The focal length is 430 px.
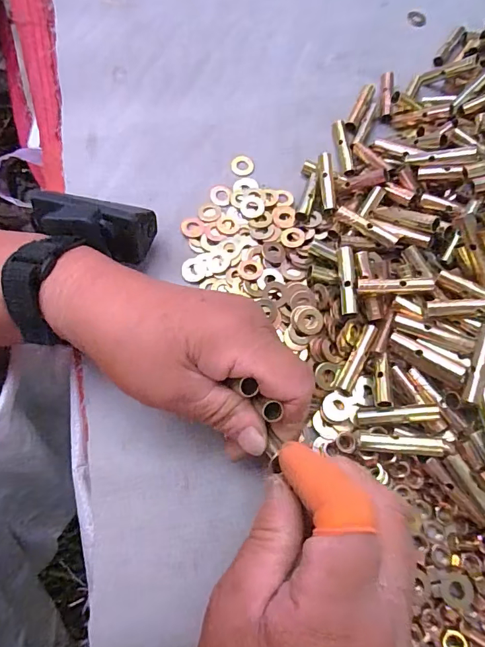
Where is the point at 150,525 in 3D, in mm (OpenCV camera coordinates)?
(-50, 111, 233)

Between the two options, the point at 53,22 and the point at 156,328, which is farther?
the point at 53,22

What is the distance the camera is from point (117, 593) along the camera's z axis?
8.59 inches

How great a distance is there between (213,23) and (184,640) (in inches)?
16.65

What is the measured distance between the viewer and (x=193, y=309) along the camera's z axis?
0.636 ft

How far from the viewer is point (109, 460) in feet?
0.794

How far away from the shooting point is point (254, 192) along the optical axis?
0.302 meters

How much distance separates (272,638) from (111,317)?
0.454ft

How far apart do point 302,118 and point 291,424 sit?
0.248 meters

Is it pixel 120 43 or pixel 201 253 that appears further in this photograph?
pixel 120 43

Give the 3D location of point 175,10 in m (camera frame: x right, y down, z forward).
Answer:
(-0.054, -0.252, 0.344)

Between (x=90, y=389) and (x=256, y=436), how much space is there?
0.363 ft

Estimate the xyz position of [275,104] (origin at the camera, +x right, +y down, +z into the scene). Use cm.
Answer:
(2.6, -17.0, 33.2)

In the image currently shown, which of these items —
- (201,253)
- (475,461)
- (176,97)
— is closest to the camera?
(475,461)

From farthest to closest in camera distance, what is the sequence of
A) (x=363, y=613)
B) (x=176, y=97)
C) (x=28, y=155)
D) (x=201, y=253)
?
(x=28, y=155)
(x=176, y=97)
(x=201, y=253)
(x=363, y=613)

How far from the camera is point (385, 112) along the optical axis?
33.3 cm

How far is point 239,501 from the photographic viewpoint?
0.238 metres

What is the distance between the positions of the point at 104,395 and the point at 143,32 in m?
0.285

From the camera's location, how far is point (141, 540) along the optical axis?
0.754ft

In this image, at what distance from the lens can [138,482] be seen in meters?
0.240

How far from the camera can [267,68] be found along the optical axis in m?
0.340

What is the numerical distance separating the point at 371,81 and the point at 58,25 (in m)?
0.254

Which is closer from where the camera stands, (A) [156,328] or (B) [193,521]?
(A) [156,328]
